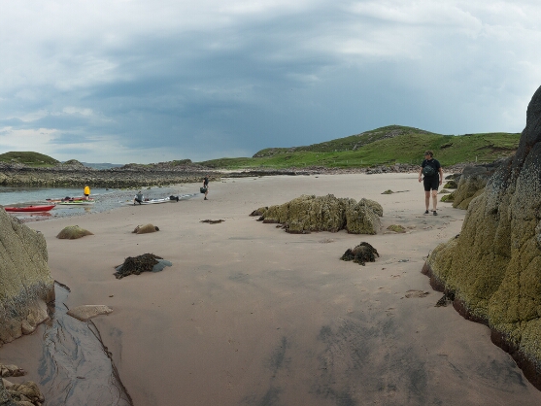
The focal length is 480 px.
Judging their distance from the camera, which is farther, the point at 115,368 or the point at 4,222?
the point at 4,222

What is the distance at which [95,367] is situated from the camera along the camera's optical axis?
508cm

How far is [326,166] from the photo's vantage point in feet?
238

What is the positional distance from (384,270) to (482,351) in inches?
114

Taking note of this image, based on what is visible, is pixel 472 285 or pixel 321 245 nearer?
pixel 472 285

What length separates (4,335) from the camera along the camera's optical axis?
518 cm

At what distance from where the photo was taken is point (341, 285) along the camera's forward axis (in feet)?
22.9

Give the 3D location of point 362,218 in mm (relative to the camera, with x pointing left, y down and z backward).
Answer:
(-2167, 359, -11691)

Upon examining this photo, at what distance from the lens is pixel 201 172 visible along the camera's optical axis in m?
78.8

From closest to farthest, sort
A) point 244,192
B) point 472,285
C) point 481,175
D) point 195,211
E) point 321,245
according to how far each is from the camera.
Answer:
point 472,285 → point 321,245 → point 481,175 → point 195,211 → point 244,192

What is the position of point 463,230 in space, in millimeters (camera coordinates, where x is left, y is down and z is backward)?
(-2382, 345, -6250)

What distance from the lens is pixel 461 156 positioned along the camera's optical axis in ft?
215

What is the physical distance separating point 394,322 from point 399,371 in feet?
3.05

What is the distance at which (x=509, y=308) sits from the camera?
188 inches

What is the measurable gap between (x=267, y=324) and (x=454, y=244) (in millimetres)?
2735

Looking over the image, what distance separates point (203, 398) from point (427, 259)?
4.14 m

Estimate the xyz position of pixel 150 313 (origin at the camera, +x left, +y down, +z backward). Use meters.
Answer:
(1.63, 1.50, -6.32)

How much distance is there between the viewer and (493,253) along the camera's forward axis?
5411 mm

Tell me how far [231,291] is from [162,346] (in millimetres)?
1764

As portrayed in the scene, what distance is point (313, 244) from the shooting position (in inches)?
406

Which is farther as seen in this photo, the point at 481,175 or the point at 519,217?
the point at 481,175

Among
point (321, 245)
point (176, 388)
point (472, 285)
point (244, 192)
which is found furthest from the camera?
point (244, 192)

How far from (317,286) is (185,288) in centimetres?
197
